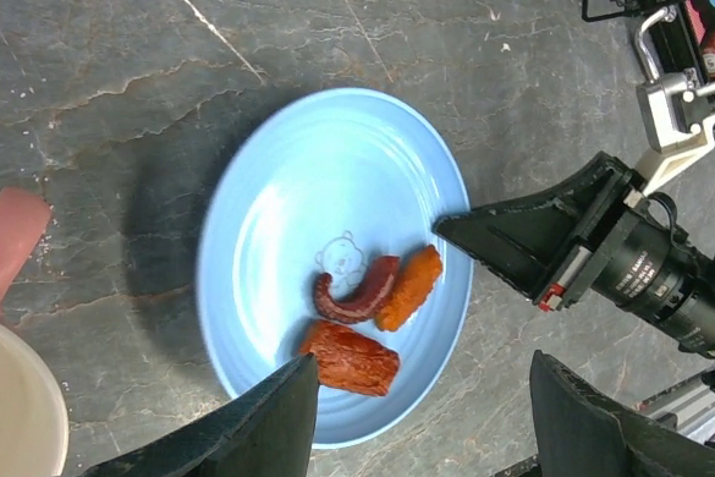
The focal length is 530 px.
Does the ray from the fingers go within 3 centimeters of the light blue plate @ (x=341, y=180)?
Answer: no
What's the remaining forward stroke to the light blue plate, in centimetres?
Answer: 16.3 centimeters
